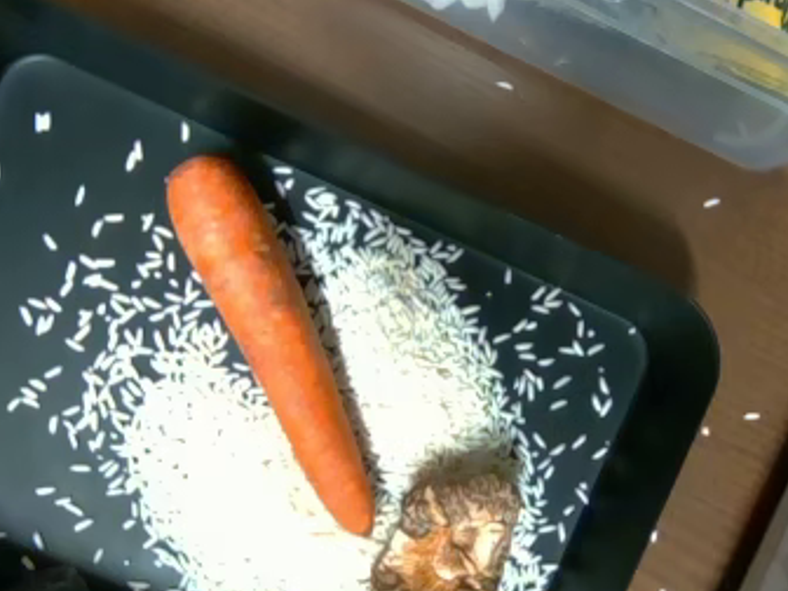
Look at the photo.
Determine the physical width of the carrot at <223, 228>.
Approx. 2.3 cm
